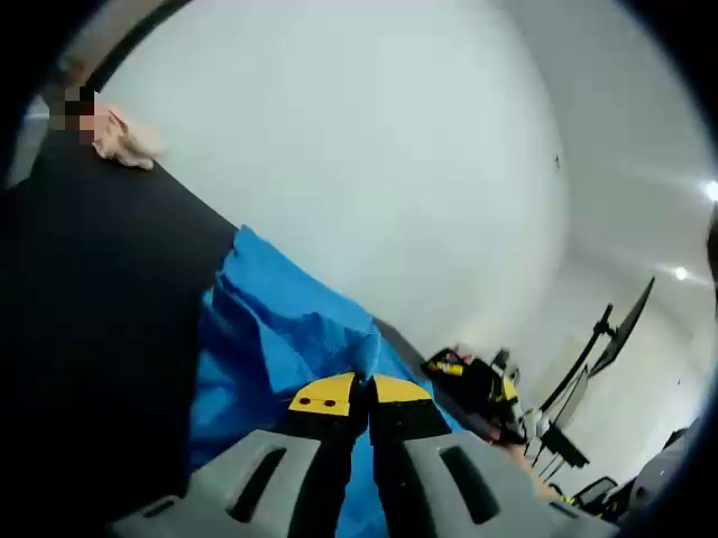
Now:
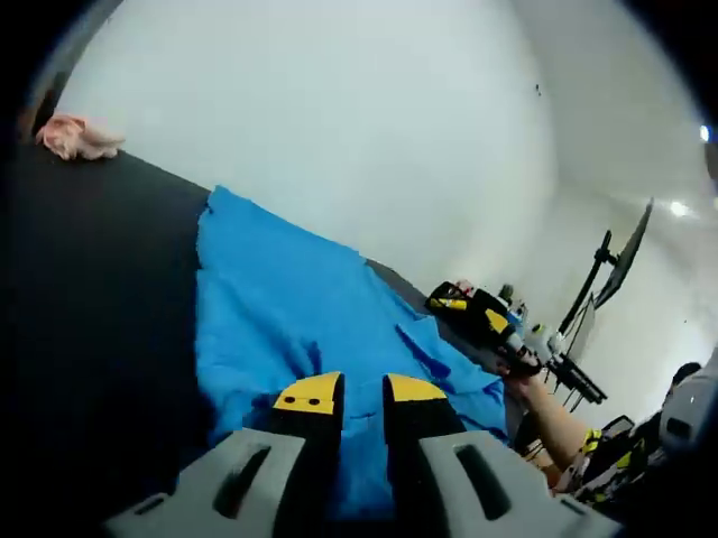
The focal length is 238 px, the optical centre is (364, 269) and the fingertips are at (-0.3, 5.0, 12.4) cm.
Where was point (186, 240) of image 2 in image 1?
[208, 270]
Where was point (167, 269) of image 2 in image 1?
[185, 295]
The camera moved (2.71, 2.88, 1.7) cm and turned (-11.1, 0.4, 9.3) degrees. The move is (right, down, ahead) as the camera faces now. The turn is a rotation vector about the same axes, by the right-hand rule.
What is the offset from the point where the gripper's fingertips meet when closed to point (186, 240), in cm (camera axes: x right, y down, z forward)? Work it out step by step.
Match in image 1: (208, 270)
Lens distortion: too large to triangulate
Estimated depth ≈ 23.0 cm
Right of the camera ≈ -21.7 cm
Down from the camera ≈ -3.6 cm
From the fingertips = (right, down, depth) - fingertips = (-21.7, -3.6, 23.0) - (-0.3, 5.0, 12.4) = (-21.4, -8.6, 10.6) cm
Is that point where the fingertips would close? no
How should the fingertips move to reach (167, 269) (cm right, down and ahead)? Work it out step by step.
Match in image 1: (185, 295)
Lens distortion: too large to triangulate
Estimated depth ≈ 16.6 cm
Right of the camera ≈ -18.4 cm
Down from the camera ≈ 0.0 cm
From the fingertips = (right, down, depth) - fingertips = (-18.4, 0.0, 16.6) - (-0.3, 5.0, 12.4) = (-18.1, -5.0, 4.2) cm
Is that point where the fingertips would close? no
